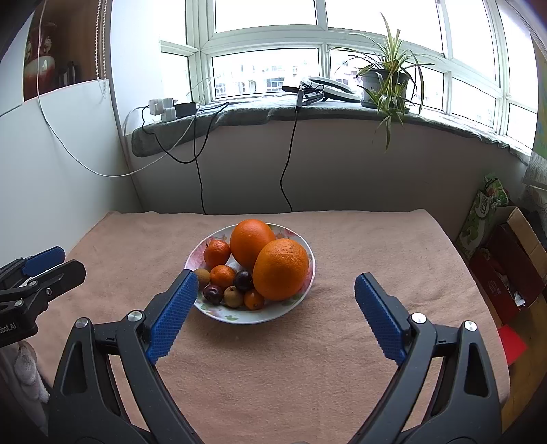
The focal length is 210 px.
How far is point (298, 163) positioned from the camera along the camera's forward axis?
0.50 metres

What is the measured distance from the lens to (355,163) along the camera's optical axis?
0.49 m

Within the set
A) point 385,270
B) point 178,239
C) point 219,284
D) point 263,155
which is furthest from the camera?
point 263,155

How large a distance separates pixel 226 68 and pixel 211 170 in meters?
0.94

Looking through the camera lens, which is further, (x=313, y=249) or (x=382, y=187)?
(x=382, y=187)

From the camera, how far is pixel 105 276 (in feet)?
0.94

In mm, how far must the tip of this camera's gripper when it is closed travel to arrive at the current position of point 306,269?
101

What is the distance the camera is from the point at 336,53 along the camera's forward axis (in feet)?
2.98

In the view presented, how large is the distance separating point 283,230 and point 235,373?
0.712 ft

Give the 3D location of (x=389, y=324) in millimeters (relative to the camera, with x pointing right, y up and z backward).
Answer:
(46, -44, -68)

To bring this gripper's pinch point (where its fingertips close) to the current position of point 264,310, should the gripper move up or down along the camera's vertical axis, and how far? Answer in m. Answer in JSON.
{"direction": "down", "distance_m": 0.072}

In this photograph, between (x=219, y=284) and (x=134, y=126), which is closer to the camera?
(x=219, y=284)

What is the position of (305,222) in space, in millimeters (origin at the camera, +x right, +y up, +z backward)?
(57, -13, -390)

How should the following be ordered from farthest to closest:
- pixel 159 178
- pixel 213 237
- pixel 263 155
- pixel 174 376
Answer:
1. pixel 159 178
2. pixel 263 155
3. pixel 213 237
4. pixel 174 376

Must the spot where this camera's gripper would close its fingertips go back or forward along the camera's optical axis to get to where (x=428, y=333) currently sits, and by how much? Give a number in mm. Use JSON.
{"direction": "back", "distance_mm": 75}

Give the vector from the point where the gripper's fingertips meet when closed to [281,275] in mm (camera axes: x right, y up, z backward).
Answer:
(6, -23, -76)

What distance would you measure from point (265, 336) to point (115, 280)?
0.28 metres

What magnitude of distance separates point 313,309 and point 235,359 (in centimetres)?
11.3

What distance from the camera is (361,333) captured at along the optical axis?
0.20 m

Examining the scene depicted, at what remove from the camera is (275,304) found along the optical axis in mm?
230

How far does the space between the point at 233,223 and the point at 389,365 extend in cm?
35.2

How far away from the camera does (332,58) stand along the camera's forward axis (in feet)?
3.05

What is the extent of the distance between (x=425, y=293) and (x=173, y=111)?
690 millimetres

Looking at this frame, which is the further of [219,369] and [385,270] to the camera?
[385,270]

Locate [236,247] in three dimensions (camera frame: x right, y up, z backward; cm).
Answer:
(-5.2, -4.2, -27.6)

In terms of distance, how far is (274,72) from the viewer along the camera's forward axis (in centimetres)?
104.4

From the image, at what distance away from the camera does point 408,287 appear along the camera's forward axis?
0.24 m
